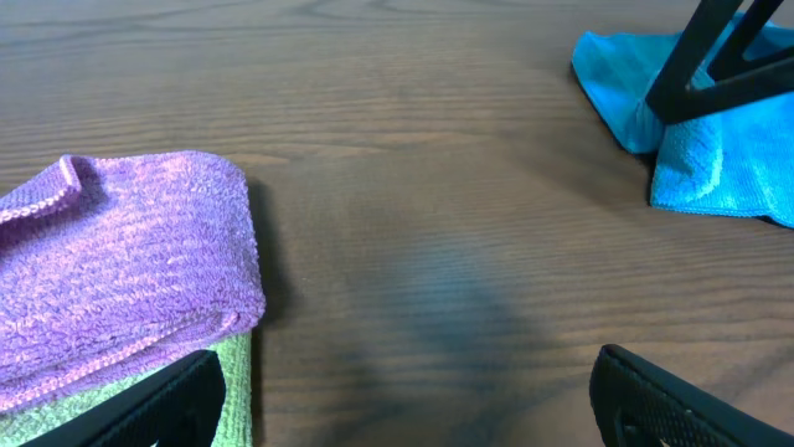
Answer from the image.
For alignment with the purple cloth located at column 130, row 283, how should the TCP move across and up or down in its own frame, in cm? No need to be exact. left 11 cm, then down 2 cm
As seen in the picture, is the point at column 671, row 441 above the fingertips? nope
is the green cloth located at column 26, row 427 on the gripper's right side nope
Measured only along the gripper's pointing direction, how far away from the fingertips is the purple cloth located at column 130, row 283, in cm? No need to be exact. around 7 cm
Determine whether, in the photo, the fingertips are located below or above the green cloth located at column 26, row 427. above
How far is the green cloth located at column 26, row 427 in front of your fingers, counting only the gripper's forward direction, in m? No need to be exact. around 0.04 m
